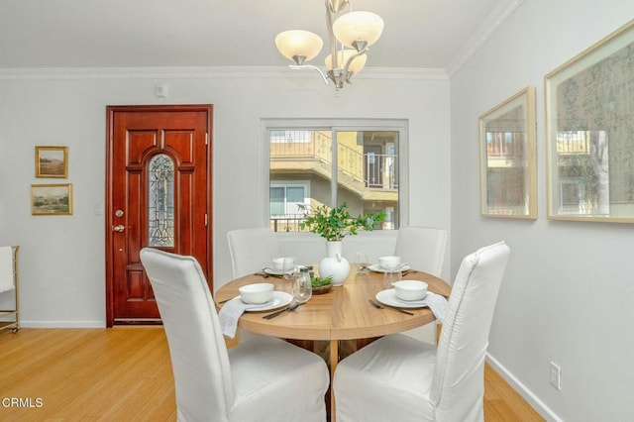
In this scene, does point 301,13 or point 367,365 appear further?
point 301,13

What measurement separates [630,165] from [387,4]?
1.62m

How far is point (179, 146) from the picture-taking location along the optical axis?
294cm

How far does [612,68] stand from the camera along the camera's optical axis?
4.02ft

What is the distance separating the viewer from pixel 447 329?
100cm

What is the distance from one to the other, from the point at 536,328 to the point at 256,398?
160 centimetres

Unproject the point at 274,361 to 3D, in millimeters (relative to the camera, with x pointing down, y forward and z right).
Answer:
(650, 1301, -182)

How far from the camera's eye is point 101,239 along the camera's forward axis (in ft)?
9.70

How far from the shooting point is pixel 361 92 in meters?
2.96

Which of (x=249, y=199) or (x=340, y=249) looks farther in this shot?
(x=249, y=199)

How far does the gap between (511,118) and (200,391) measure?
7.37 feet

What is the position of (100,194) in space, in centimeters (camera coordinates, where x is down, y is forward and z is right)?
(-16, 295, -213)

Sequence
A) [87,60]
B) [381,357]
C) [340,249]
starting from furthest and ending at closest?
[87,60] > [340,249] > [381,357]

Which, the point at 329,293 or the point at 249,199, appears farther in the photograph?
the point at 249,199

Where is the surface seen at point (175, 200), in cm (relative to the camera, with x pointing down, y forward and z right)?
(-10, 295, -139)

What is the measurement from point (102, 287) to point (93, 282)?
0.33ft

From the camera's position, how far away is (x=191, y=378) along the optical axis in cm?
109

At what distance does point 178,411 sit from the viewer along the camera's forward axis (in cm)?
121

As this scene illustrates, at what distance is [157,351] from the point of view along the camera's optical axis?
96.1 inches

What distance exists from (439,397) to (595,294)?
2.98 feet

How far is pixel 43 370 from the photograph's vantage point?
217cm

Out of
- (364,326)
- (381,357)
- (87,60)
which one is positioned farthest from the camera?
(87,60)

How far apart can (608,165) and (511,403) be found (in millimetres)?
1416
